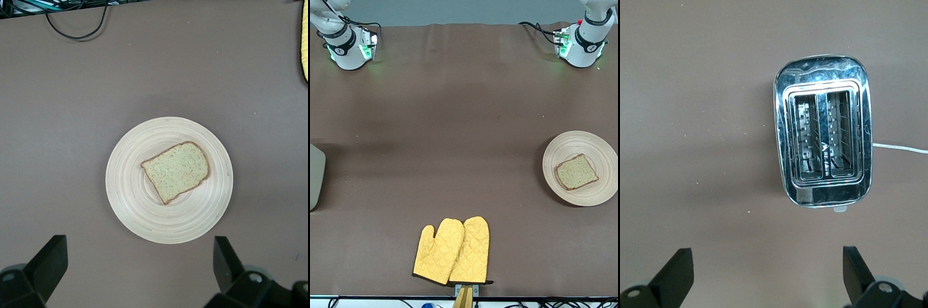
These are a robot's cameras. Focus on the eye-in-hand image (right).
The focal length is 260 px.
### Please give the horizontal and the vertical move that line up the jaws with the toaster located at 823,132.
right 7.4 cm, up 7.4 cm

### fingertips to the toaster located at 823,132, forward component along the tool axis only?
25.4 cm

